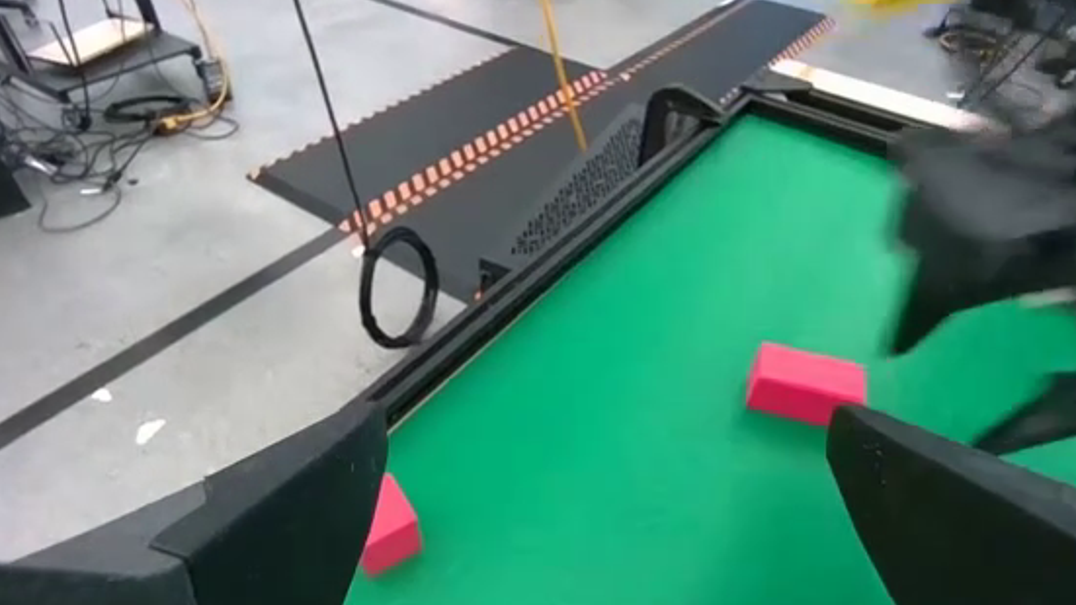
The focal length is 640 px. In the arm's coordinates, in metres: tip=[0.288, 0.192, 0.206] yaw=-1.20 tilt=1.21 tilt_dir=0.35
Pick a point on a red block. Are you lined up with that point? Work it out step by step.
Red block: pixel (805, 383)
Where the gripper would land if it went straight down: below the picture
Error right in the picture ≈ 0.143 m
Error up in the picture ≈ 0.184 m
Picture right, in the arm's axes = (cos(yaw), sin(yaw)) = (cos(-1.20), sin(-1.20)) = (0.362, -0.932)
Picture up, in the arm's axes = (-sin(yaw), cos(yaw)) = (0.932, 0.362)
Move = error right * picture right + error up * picture up = 0.143 * (0.362, -0.932) + 0.184 * (0.932, 0.362) = (0.223, -0.067) m
Goal = tip + move = (0.288, 0.192) + (0.223, -0.067) = (0.511, 0.125) m
Length of the move = sqrt(0.223^2 + (-0.067)^2) = 0.233 m
Lined up (within 0.02 m)? 0.233 >= 0.02, so no
